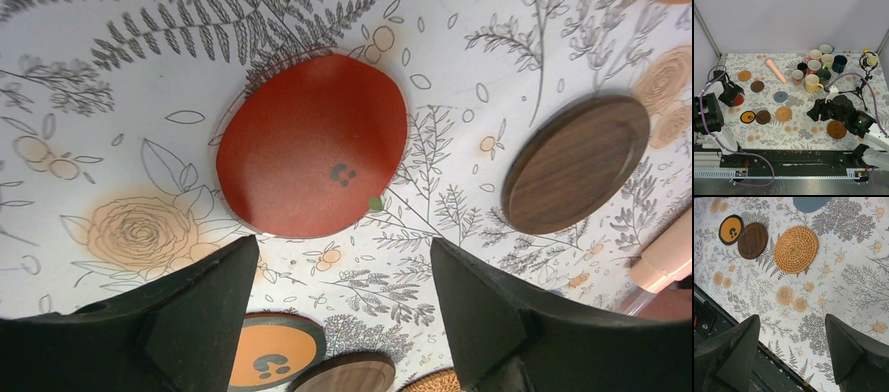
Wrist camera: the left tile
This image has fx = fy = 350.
Can I get the width of the red coaster at column 314, row 147?
A: 0.225 metres B: 0.052 metres C: 0.138 metres D: 0.085 metres
D
Could you estimate how far the red coaster at column 314, row 147 is from the camera?
A: 0.141 metres B: 0.068 metres C: 0.292 metres D: 0.603 metres
A
